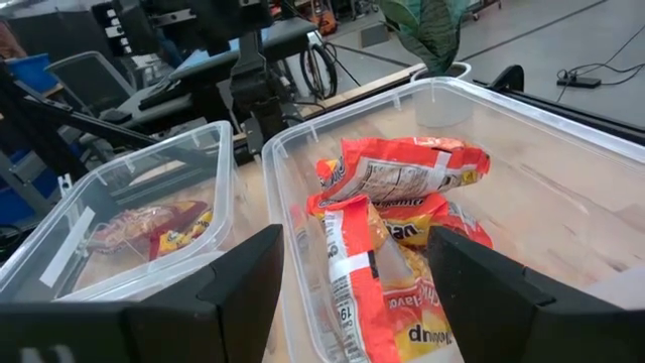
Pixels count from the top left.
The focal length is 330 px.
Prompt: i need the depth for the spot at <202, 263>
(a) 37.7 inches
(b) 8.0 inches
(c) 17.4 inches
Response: b

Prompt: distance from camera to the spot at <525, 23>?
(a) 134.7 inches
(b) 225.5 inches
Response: a

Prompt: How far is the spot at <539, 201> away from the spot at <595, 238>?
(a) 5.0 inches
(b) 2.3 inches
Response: b

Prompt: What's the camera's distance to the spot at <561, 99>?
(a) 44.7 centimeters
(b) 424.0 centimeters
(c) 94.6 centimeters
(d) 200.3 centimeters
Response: d

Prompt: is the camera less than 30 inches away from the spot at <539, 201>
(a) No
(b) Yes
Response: b

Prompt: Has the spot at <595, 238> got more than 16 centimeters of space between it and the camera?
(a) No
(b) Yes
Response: b

